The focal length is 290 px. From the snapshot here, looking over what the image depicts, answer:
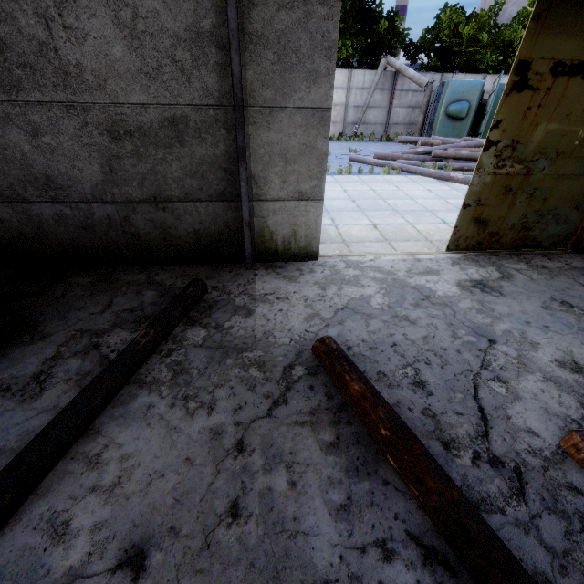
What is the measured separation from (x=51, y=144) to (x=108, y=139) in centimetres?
78

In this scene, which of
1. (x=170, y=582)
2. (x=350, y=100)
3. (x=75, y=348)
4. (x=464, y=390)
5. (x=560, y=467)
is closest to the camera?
(x=170, y=582)

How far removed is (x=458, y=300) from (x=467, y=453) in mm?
2628

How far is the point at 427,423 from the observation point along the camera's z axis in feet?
9.75

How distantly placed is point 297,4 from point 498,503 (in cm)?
562

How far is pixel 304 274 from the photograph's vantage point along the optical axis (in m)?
5.27

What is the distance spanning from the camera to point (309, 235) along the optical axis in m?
5.35

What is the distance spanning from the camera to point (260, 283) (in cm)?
499

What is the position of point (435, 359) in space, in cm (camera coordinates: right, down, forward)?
(181, 86, 368)

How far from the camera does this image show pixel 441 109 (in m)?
16.0

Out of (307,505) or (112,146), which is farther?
(112,146)

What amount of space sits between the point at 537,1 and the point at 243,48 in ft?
13.2

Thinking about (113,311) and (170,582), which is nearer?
(170,582)

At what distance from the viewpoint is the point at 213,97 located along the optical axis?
4000 mm

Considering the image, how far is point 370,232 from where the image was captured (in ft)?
23.4

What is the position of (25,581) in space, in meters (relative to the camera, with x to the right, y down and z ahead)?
(-1.80, 1.95, 1.97)

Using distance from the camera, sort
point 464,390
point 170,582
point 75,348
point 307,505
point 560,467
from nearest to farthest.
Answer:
1. point 170,582
2. point 307,505
3. point 560,467
4. point 464,390
5. point 75,348

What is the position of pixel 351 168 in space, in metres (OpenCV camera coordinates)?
(2.48, -5.13, 12.11)

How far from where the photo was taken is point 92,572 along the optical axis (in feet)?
6.60

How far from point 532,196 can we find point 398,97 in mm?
16981

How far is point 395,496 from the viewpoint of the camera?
2.43 meters

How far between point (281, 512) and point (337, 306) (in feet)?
9.17

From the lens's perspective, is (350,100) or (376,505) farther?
(350,100)
